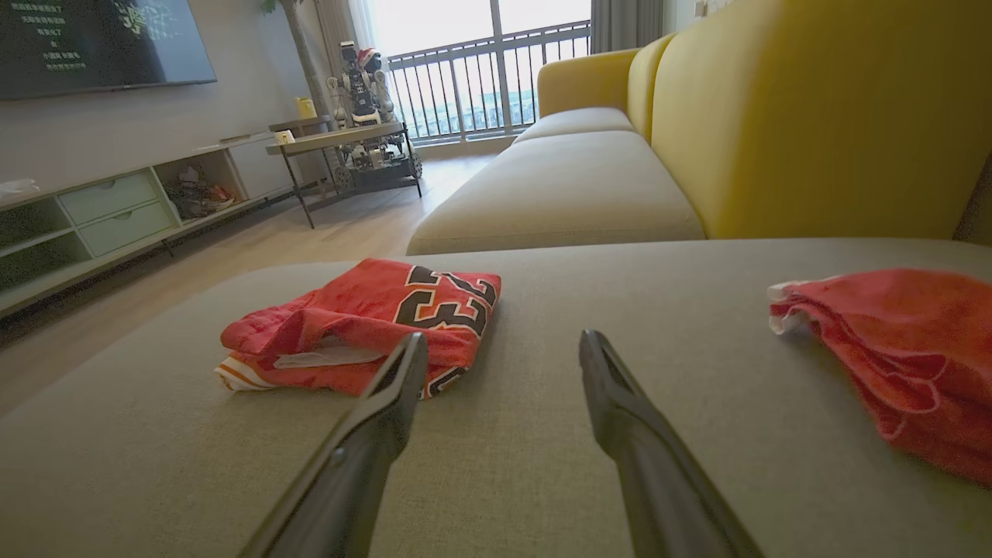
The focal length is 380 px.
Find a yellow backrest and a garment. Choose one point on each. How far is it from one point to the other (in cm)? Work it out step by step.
Yellow backrest: at (821, 130), depth ≈ 48.1 cm
Garment: at (390, 299), depth ≈ 30.0 cm
Difference across the image ≈ 55.4 cm
Depth difference = 48.1 - 30.0 = 18.1 cm
Distance = √(difference across the image² + depth difference²) = √(55.4² + 18.1²) = 58.3 cm
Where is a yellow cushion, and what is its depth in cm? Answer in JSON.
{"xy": [642, 105], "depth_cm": 162.5}
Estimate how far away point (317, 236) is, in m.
2.043
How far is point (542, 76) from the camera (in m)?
2.632
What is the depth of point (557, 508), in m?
0.196
